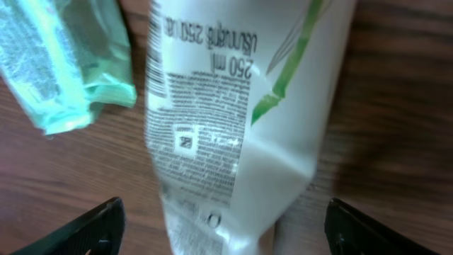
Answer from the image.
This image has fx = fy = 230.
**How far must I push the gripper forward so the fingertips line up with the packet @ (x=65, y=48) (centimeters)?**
The packet @ (x=65, y=48) is 2.3 cm ahead.

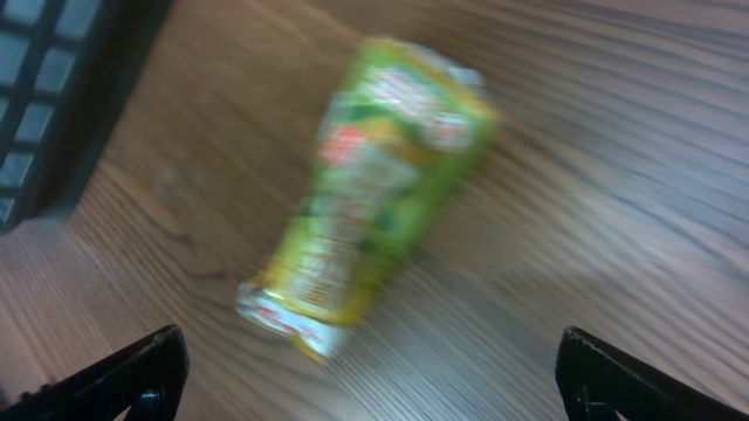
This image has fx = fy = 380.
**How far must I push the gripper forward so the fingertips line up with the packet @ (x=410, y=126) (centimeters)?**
The packet @ (x=410, y=126) is 6.6 cm ahead.

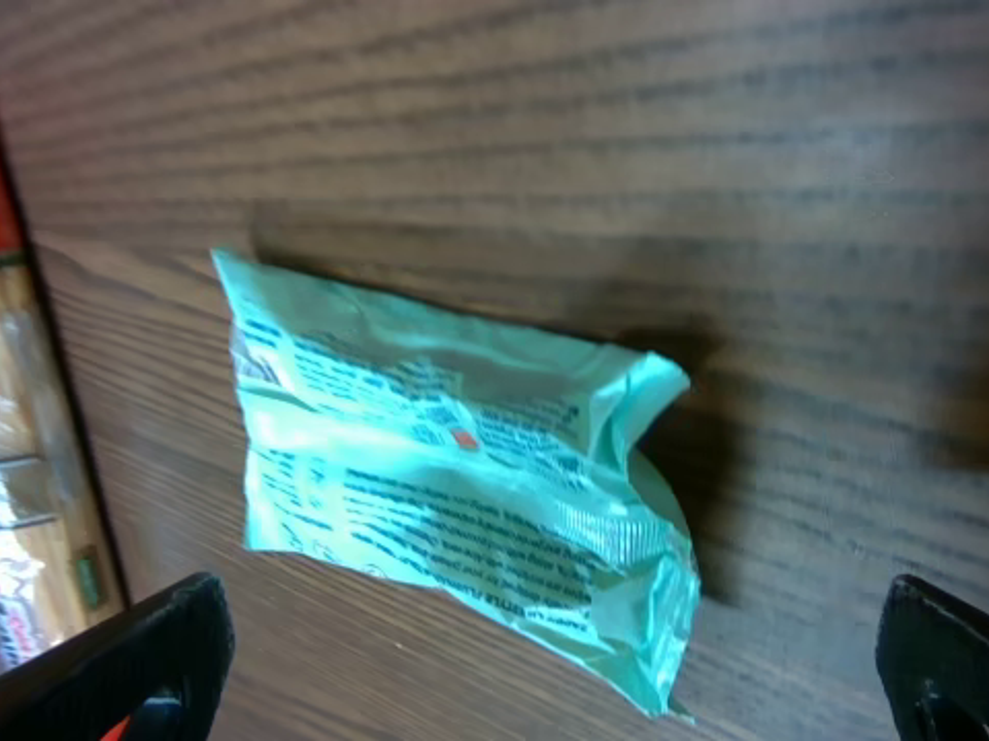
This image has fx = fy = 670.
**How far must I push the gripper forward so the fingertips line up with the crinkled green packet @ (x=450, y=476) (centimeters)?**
The crinkled green packet @ (x=450, y=476) is 4.0 cm ahead.

